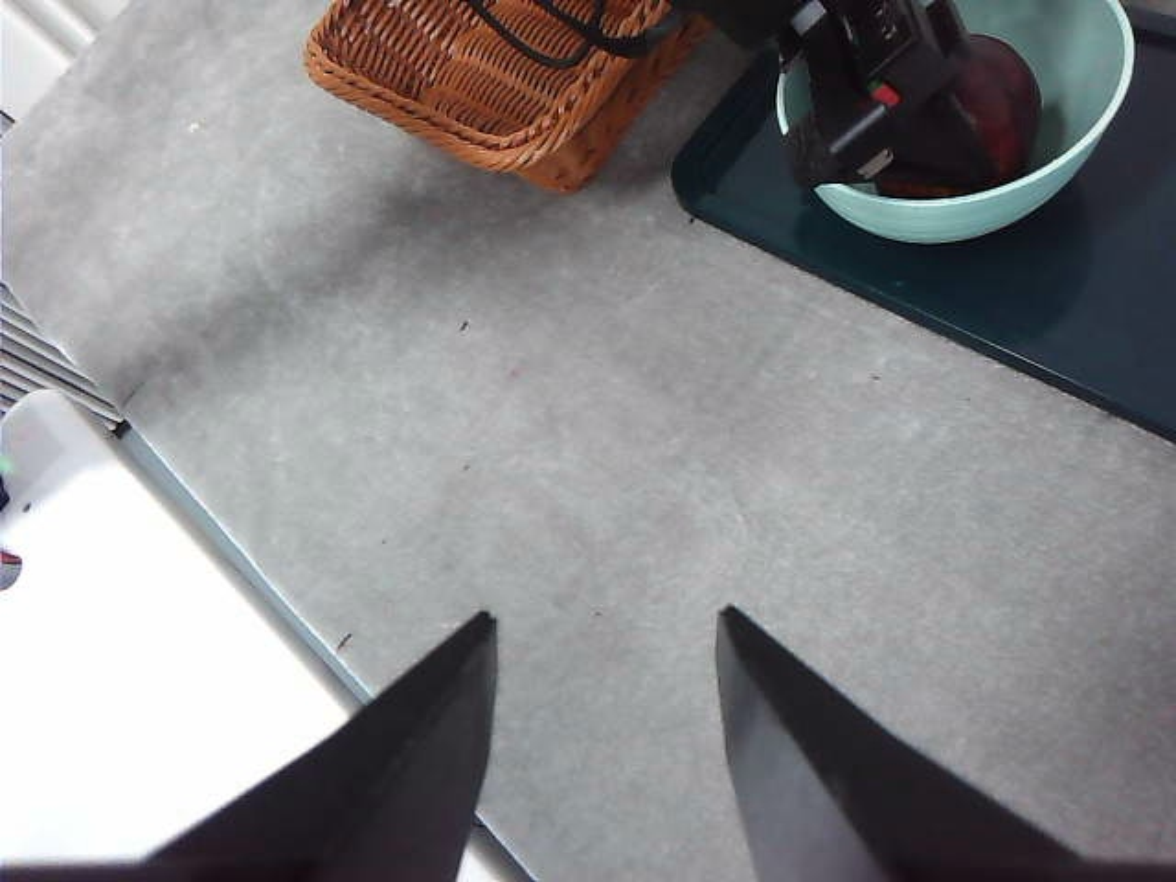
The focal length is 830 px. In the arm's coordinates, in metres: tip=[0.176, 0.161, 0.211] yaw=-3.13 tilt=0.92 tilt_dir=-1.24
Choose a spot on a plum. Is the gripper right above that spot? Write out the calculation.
Plum: at (1006, 96)
Where the gripper would land: (814, 776)
Error right in the picture ≈ 0.099 m
Error up in the picture ≈ 0.212 m
Picture right, in the arm's axes = (cos(yaw), sin(yaw)) = (cos(-3.13), sin(-3.13)) = (-1.000, -0.012)
Picture up, in the arm's axes = (-sin(yaw), cos(yaw)) = (0.012, -1.000)
Move = error right * picture right + error up * picture up = 0.099 * (-1.000, -0.012) + 0.212 * (0.012, -1.000) = (-0.096, -0.213) m
New position = tip + move = (0.176, 0.161) + (-0.096, -0.213) = (0.080, -0.052) m
Distance to move = sqrt((-0.096)^2 + (-0.213)^2) = 0.234 m
Lined up (within 0.02 m)? 0.234 >= 0.02, so no
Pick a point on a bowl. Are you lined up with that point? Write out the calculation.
Bowl: at (965, 206)
Where the gripper would land: (814, 776)
Error right in the picture ≈ 0.079 m
Error up in the picture ≈ 0.173 m
Picture right, in the arm's axes = (cos(yaw), sin(yaw)) = (cos(-3.13), sin(-3.13)) = (-1.000, -0.012)
Picture up, in the arm's axes = (-sin(yaw), cos(yaw)) = (0.012, -1.000)
Move = error right * picture right + error up * picture up = 0.079 * (-1.000, -0.012) + 0.173 * (0.012, -1.000) = (-0.077, -0.174) m
New position = tip + move = (0.176, 0.161) + (-0.077, -0.174) = (0.099, -0.013) m
Distance to move = sqrt((-0.077)^2 + (-0.174)^2) = 0.190 m
Lined up (within 0.02 m)? 0.190 >= 0.02, so no
